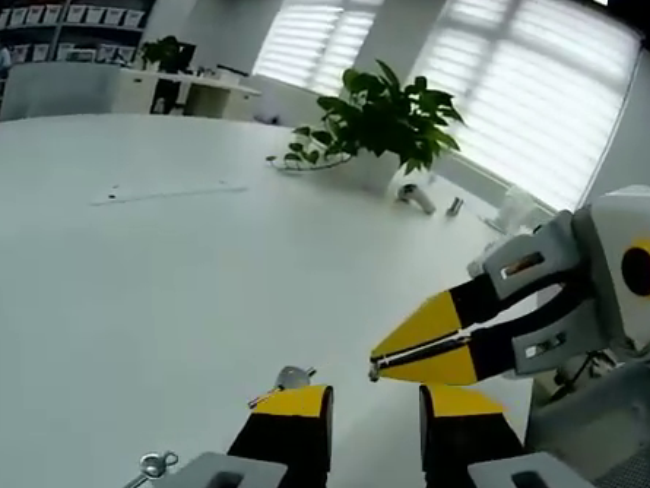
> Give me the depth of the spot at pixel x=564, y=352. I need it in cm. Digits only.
11.9
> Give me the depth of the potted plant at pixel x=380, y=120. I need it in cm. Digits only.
75.5
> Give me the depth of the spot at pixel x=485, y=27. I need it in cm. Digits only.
188.4
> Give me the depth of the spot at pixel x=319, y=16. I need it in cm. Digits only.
298.8
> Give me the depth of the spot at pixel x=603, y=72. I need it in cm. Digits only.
135.7
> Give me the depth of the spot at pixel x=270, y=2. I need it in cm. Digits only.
342.1
